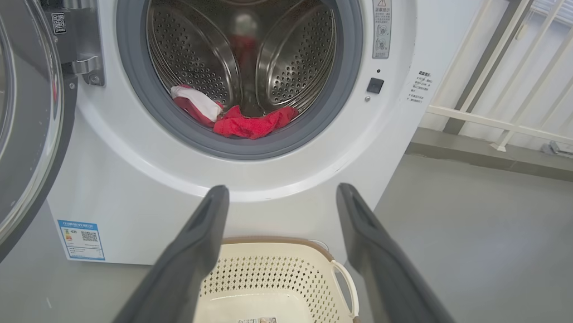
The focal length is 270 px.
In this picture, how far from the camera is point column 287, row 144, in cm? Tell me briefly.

45 cm or so.

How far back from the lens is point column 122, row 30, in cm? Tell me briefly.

32 cm.

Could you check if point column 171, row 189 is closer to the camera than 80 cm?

yes

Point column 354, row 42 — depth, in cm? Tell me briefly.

It's roughly 36 cm from the lens.

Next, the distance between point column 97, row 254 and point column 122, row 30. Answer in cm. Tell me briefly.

Close to 42 cm.

